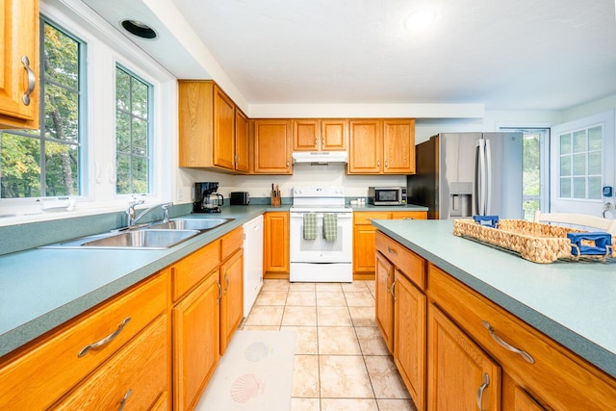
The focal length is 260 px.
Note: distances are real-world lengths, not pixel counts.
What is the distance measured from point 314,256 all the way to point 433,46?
230cm

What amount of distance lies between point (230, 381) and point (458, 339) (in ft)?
4.29

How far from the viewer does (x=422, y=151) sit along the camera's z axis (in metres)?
3.24

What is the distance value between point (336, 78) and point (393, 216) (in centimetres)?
165

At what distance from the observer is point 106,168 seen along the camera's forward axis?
1.52m

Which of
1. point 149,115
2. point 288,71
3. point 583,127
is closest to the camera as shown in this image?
point 149,115

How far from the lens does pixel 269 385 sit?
4.82 ft

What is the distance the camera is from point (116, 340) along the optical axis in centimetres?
71

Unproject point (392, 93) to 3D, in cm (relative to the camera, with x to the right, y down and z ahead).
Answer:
(99, -131, 301)

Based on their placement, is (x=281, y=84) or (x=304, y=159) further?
(x=304, y=159)

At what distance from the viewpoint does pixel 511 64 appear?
234 centimetres

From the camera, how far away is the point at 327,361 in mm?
1655

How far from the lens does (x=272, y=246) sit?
120 inches

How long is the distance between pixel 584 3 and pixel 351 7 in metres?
1.45

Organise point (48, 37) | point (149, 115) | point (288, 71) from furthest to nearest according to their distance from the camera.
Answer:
1. point (288, 71)
2. point (149, 115)
3. point (48, 37)

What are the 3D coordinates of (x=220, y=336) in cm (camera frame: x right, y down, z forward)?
(-53, 79, 154)

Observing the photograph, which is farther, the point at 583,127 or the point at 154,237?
the point at 583,127

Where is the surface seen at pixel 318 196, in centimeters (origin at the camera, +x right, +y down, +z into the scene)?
(13, -12, 339)

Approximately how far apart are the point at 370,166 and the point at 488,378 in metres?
2.88

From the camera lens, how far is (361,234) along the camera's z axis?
306 centimetres

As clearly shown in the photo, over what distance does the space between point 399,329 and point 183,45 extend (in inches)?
85.6

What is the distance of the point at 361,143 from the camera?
3350 mm

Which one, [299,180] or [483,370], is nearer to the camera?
[483,370]
